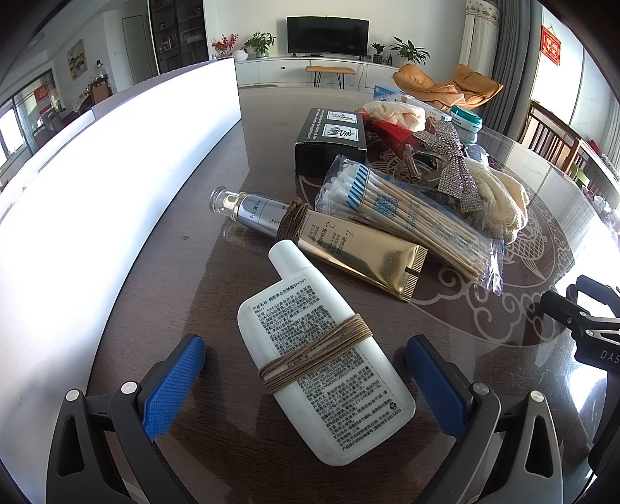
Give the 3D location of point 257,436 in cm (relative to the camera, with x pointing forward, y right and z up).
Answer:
(8.3, -2.3, -8.0)

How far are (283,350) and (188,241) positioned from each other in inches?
4.46

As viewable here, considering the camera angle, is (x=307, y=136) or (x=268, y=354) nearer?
(x=268, y=354)

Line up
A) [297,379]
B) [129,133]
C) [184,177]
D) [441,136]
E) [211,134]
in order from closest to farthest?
[297,379], [129,133], [441,136], [184,177], [211,134]

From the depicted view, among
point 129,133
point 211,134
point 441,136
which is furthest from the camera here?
point 211,134

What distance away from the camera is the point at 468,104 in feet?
4.011

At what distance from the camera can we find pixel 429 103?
1.245 m

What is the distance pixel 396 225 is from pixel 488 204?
9.1 centimetres

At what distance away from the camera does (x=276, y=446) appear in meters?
0.080

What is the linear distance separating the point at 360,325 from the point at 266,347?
37 millimetres

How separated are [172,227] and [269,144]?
0.472 feet

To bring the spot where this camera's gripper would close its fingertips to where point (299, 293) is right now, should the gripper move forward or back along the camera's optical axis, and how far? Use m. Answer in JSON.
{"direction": "back", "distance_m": 0.037}

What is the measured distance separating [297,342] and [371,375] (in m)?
0.030

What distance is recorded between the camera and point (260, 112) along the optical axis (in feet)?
1.007

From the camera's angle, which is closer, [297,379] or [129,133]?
[297,379]

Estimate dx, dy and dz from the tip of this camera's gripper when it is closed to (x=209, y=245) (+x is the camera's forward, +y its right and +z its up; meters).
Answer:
(0.017, -0.066, 0.047)

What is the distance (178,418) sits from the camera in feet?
0.275

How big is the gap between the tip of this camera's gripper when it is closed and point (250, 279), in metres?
0.042

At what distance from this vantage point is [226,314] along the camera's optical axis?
0.392ft

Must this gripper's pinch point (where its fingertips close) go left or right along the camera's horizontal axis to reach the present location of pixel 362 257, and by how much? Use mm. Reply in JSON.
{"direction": "right", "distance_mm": 31}

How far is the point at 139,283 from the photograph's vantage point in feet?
0.421

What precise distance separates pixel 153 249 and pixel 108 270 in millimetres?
41

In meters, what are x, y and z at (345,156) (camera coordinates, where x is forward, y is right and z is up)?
(0.175, 0.031, 0.088)

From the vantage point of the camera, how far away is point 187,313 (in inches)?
4.67

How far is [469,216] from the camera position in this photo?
13.9 cm

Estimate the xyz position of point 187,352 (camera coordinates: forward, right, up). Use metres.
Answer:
(0.084, -0.051, -0.038)
